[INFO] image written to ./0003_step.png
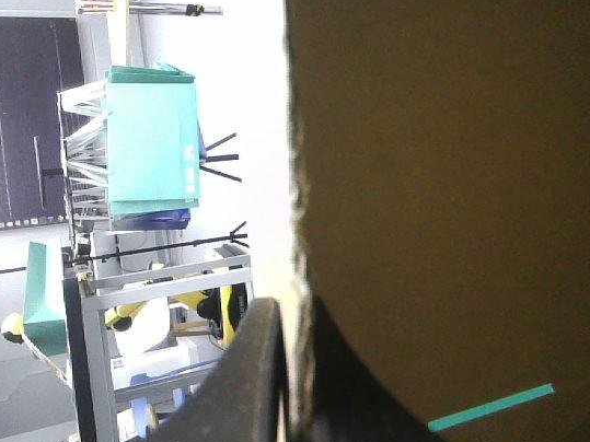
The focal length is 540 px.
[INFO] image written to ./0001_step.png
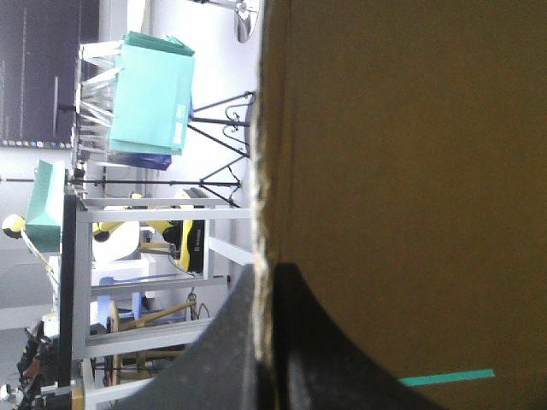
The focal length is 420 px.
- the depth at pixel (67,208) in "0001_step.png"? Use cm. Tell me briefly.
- 208 cm, roughly.
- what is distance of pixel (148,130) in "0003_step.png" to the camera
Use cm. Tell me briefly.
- Maybe 267 cm.
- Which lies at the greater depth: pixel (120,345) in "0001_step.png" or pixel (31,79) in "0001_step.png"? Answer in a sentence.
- It's pixel (31,79) in "0001_step.png".
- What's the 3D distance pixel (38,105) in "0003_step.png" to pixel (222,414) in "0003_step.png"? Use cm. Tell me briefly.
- Around 583 cm.
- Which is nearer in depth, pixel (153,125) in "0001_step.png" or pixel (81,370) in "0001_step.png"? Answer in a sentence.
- It looks like pixel (81,370) in "0001_step.png" is nearer.
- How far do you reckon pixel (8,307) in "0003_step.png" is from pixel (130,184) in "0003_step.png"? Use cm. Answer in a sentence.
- I'd say 314 cm.
